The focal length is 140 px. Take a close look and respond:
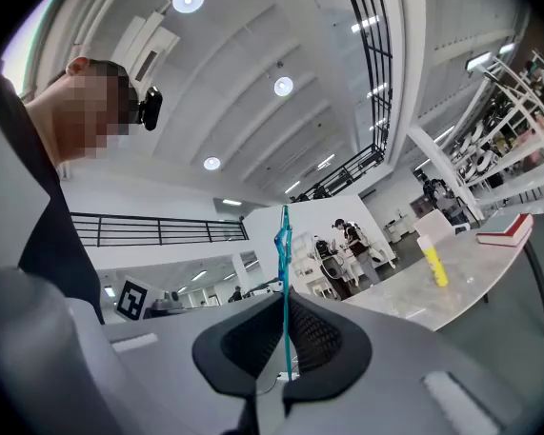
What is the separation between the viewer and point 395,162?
3413mm

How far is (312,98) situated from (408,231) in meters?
6.474

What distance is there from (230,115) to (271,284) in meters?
5.708

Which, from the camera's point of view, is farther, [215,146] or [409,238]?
[215,146]

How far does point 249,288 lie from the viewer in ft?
14.170

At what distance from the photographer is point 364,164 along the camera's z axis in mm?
4768

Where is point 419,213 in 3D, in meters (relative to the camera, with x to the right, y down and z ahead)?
(5.531, -0.206, 3.844)

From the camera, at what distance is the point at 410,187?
4119mm

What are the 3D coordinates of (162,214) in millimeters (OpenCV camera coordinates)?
(-3276, -109, 3811)

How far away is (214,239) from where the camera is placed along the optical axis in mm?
4702

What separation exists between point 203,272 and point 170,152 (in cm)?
458.9

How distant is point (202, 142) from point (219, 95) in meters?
1.779

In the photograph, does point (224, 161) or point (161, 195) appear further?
point (224, 161)

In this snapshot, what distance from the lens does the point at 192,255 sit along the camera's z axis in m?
3.664

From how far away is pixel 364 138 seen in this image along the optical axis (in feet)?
22.056

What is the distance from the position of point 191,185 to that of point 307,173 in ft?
20.839

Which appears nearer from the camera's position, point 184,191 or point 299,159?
point 184,191

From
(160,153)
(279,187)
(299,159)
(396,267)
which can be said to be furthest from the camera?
(279,187)

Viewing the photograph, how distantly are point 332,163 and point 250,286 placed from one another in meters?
8.012

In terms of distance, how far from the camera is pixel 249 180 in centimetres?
764.9

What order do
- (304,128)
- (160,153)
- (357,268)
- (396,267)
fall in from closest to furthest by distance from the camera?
(396,267)
(357,268)
(160,153)
(304,128)

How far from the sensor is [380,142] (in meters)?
3.997

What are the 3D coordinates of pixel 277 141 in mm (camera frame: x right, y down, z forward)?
(213, -3446, 6106)
